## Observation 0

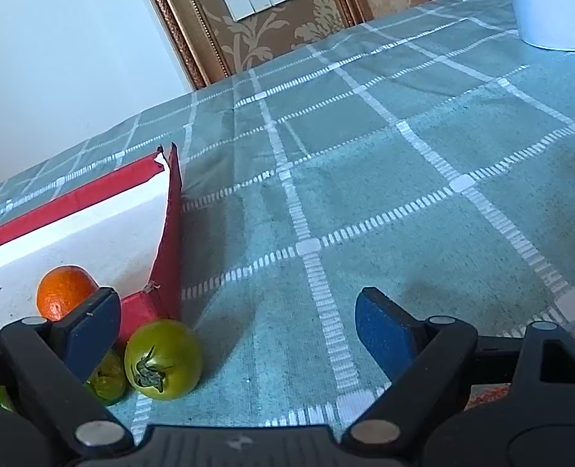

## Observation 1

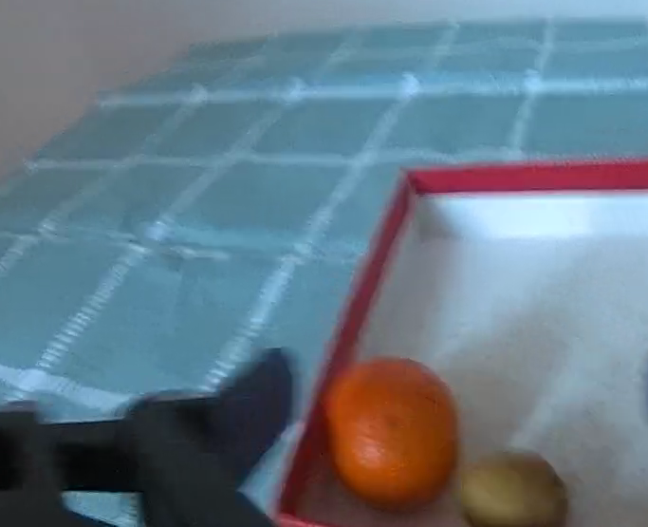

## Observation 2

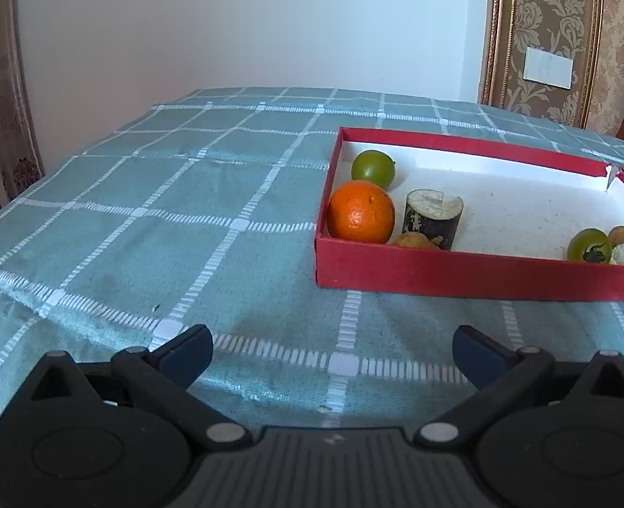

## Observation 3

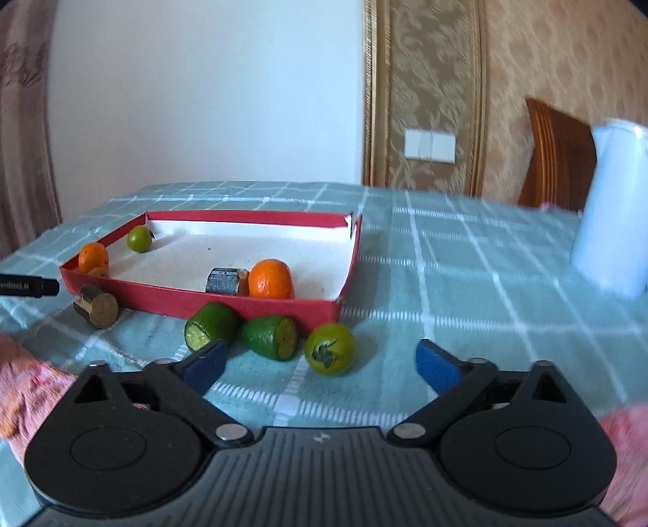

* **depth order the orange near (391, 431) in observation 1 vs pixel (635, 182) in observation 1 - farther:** Pixel (635, 182) in observation 1.
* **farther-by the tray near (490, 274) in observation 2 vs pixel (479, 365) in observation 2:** 0.066 meters.
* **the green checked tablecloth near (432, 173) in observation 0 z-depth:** 0.261 meters.
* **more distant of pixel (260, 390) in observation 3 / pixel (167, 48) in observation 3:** Pixel (167, 48) in observation 3.
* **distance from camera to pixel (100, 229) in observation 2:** 0.250 meters.
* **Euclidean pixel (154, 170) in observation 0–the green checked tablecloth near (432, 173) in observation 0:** 0.216 meters.
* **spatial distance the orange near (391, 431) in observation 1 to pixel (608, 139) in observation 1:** 0.266 meters.
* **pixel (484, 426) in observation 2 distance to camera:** 0.062 meters.
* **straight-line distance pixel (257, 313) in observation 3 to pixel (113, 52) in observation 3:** 1.144 meters.
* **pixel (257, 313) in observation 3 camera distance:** 0.212 meters.
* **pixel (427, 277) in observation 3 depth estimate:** 0.304 meters.
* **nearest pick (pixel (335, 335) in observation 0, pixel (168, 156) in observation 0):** Pixel (335, 335) in observation 0.
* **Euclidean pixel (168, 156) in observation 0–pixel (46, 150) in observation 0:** 0.661 meters.
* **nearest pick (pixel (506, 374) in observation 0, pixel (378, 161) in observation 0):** Pixel (506, 374) in observation 0.
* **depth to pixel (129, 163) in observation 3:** 0.860 meters.
